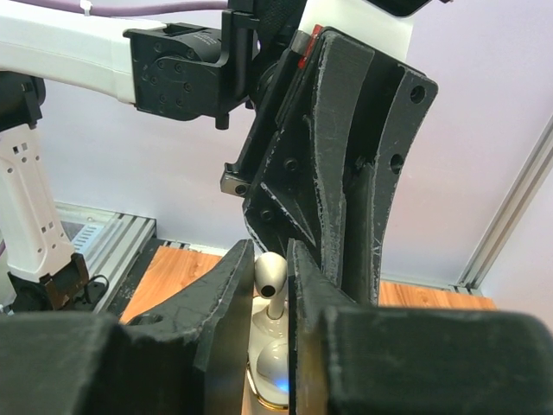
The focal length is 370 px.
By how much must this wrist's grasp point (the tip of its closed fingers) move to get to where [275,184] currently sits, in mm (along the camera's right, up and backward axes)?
(4, 28, -31)

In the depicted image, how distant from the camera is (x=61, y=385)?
0.031 meters

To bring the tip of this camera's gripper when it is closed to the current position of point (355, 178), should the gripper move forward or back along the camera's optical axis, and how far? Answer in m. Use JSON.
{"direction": "forward", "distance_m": 0.022}

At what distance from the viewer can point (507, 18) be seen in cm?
56.2

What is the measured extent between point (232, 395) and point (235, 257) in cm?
4.3

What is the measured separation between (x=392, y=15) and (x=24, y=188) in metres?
0.422

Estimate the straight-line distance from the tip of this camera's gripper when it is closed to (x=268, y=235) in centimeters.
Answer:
3.3

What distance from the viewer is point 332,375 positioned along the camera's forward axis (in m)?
0.031

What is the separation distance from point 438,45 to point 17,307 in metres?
0.728

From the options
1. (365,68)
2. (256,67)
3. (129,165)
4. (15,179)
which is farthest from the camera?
(129,165)

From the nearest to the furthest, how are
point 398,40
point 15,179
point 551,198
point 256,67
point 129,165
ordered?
point 398,40, point 256,67, point 15,179, point 551,198, point 129,165

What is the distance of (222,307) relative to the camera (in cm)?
8.1

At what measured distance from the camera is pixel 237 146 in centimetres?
72.1

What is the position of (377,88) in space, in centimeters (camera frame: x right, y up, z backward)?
(4.6, 5.4, -16.7)

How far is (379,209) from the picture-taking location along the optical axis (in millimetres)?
159

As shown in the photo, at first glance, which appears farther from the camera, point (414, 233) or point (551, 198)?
point (414, 233)

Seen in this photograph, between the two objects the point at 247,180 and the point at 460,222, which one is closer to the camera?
the point at 247,180

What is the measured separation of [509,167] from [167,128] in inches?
25.90

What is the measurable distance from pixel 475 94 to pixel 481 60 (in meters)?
0.057

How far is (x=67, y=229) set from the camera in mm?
766

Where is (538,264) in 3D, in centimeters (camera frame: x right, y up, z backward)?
(47.4, -10.2, -65.9)

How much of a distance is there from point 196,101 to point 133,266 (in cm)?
55.2

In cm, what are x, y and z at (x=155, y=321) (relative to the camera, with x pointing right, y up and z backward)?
(-2.3, -2.2, -7.1)

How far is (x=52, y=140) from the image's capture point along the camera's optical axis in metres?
0.745

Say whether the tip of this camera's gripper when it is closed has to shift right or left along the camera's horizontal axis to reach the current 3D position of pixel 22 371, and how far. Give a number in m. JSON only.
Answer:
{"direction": "left", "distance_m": 0.017}

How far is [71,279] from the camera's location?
0.510 meters

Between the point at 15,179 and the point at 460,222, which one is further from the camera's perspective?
the point at 460,222
